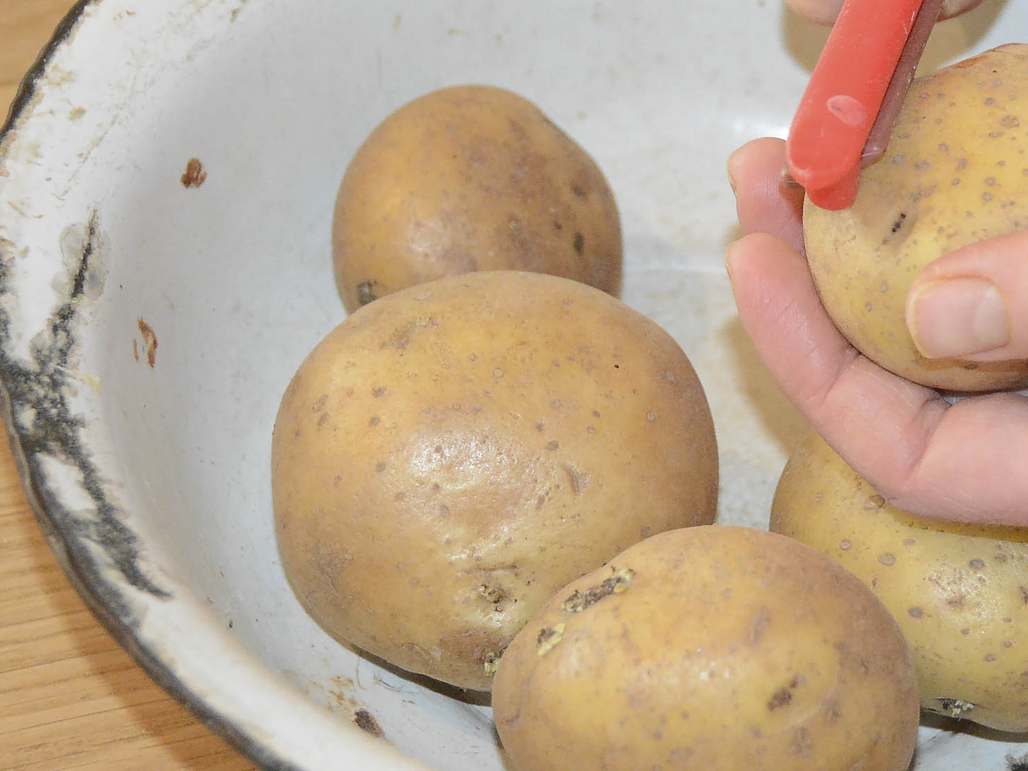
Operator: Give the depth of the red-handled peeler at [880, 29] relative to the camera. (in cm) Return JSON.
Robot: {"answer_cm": 42.6}
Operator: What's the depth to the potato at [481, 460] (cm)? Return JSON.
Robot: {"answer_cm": 43.0}
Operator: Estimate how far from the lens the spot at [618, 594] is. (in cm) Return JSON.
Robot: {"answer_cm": 41.0}
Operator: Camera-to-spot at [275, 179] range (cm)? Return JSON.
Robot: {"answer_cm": 51.5}
